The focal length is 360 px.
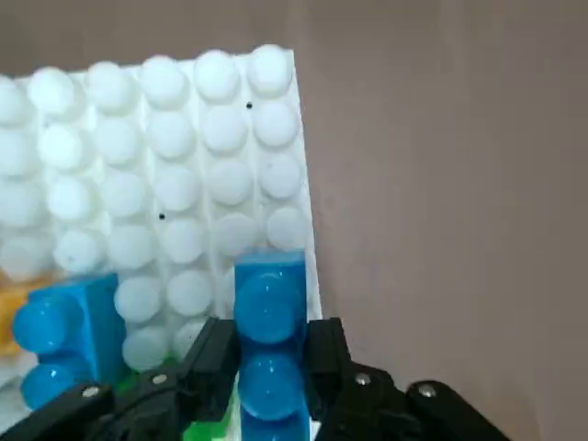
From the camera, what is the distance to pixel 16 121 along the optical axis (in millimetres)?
207

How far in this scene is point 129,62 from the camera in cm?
23.7

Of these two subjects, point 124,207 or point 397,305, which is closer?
point 124,207

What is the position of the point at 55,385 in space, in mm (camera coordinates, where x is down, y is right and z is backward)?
(79, -118, -173)

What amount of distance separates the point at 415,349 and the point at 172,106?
0.760ft

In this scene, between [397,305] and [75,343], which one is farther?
[397,305]

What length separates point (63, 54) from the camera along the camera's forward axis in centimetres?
23.5

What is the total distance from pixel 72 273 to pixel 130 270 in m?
0.033

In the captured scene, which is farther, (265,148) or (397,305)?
(397,305)

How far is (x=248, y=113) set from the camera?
217 mm

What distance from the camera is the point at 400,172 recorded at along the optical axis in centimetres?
24.9

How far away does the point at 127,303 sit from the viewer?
210mm

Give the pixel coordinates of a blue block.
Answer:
(268, 322)

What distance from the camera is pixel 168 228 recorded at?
8.29 inches

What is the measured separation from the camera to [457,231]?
25.3cm

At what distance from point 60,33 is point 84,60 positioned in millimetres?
23

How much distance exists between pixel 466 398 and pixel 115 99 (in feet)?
1.021

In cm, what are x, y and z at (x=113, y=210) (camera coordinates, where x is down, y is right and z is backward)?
(-0.8, -10.9, -20.9)
